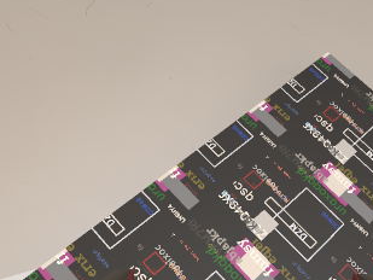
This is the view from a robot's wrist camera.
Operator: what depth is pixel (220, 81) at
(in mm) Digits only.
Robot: 225
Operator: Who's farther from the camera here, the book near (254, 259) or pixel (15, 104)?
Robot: pixel (15, 104)
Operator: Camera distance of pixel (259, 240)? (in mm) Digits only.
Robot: 169
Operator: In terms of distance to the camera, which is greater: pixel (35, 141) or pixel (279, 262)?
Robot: pixel (35, 141)
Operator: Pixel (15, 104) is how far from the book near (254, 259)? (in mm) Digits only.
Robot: 127
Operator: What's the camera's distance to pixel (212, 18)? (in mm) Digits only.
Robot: 247
